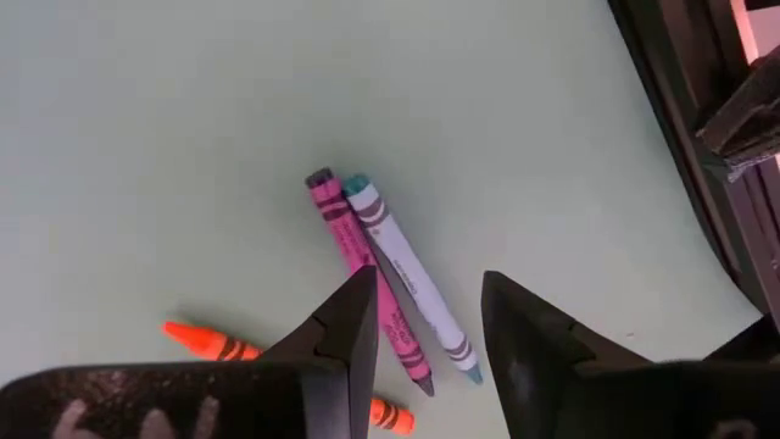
If the wrist rolled 180 degrees so the camera is upside down, would the orange crayon @ x=215, y=346 show up to the right or left of the pale crayon @ x=369, y=206? Answer: Right
Sweeping upward from the bottom border of the picture, would the orange crayon @ x=215, y=346 be reached after the pink crayon @ x=323, y=183? Answer: No
If a strip of tape covers one side edge of the picture far enough to hide the pale crayon @ x=369, y=206 but not the orange crayon @ x=215, y=346, which edge is it on: left or right? Answer: Right
